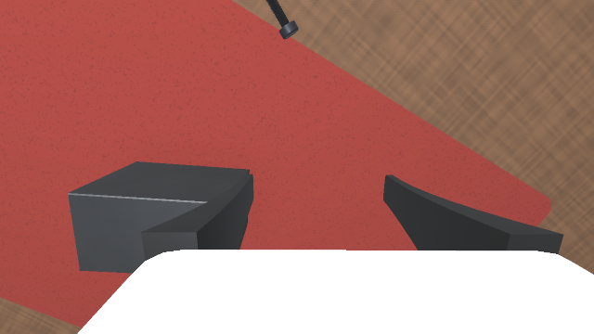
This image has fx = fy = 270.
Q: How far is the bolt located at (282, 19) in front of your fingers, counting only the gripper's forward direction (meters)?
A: 0.077 meters
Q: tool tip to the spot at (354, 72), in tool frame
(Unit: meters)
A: right: 0.038 meters / up: 0.076 meters / forward: 0.090 meters
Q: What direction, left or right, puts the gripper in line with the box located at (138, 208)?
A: left
